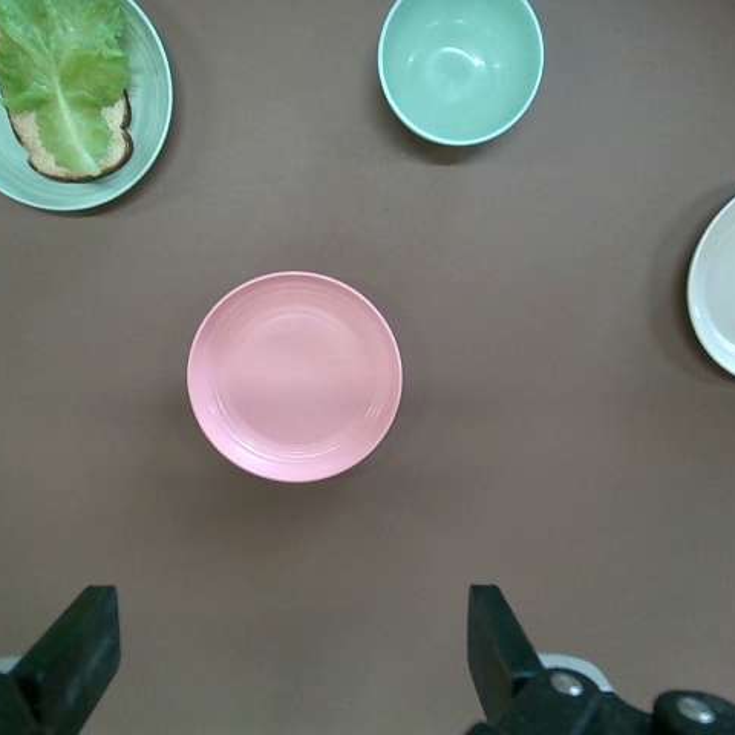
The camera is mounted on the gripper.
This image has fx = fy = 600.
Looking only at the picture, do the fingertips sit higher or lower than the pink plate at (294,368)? lower
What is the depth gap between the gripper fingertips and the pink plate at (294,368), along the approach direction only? ~0.410 metres
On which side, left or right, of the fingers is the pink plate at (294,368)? left
